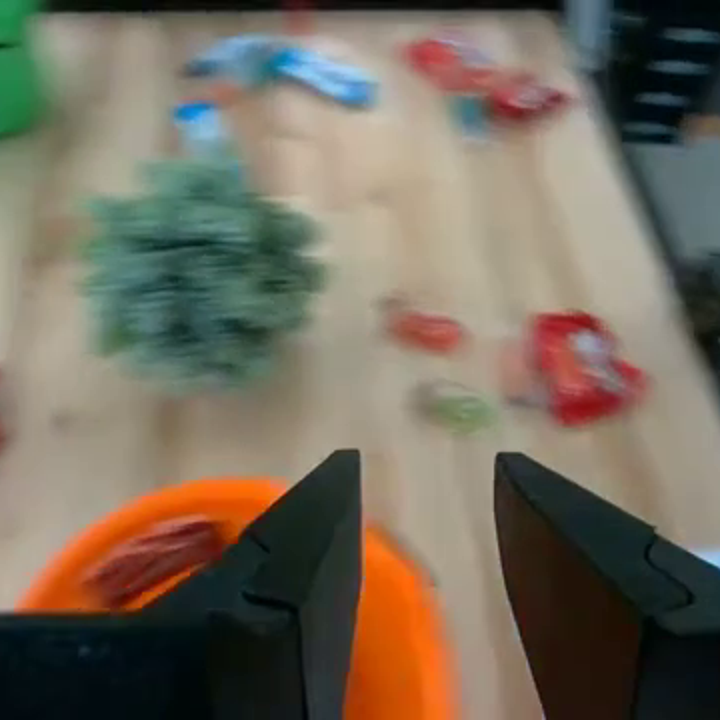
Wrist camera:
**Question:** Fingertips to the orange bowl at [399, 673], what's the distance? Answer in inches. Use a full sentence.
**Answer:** The distance from the fingertips to the orange bowl is 7.1 inches.

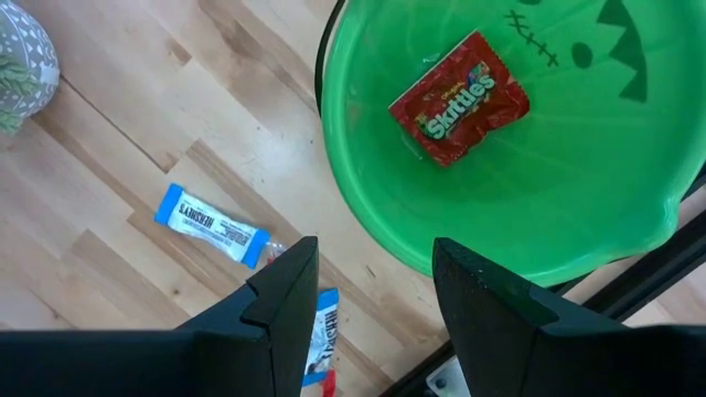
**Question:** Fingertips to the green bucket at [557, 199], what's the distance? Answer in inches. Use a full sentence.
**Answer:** The distance from the fingertips to the green bucket is 5.9 inches.

